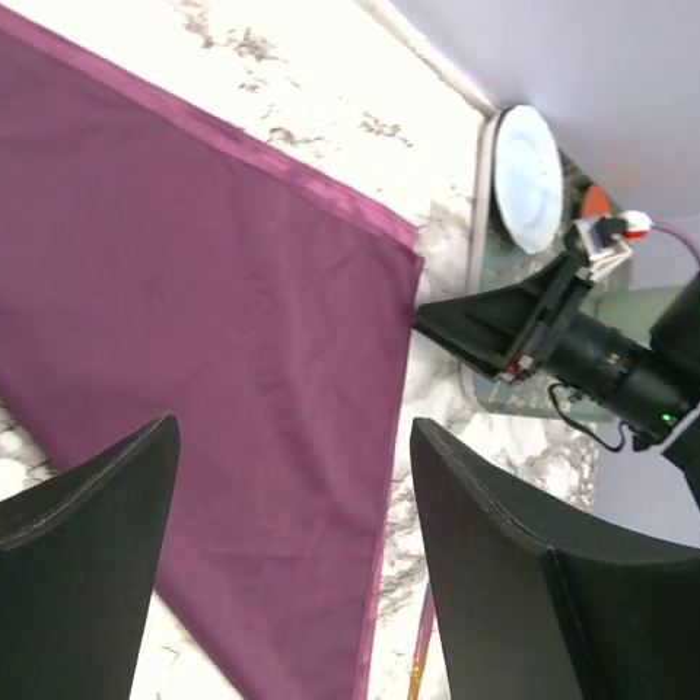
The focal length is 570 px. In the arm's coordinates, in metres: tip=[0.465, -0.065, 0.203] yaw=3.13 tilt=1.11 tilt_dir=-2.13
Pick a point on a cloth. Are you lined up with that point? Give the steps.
Cloth: pixel (130, 261)
Spot straight below the gripper: (36, 395)
Error right in the image ≈ 0.048 m
Error up in the image ≈ 0.070 m
Image right, in the arm's axes = (cos(yaw), sin(yaw)) = (cos(3.13), sin(3.13)) = (-1.000, 0.012)
Image up, in the arm's axes = (-sin(yaw), cos(yaw)) = (-0.012, -1.000)
Move = error right × image right + error up × image up = 0.048 × (-1.000, 0.012) + 0.070 × (-0.012, -1.000) = (-0.049, -0.069) m
Target = tip + move = (0.465, -0.065) + (-0.049, -0.069) = (0.416, -0.134) m
Length of the move = √((-0.049)² + (-0.069)²) = 0.085 m
Lined up (within 0.02 m)? 0.085 ≥ 0.02, so no
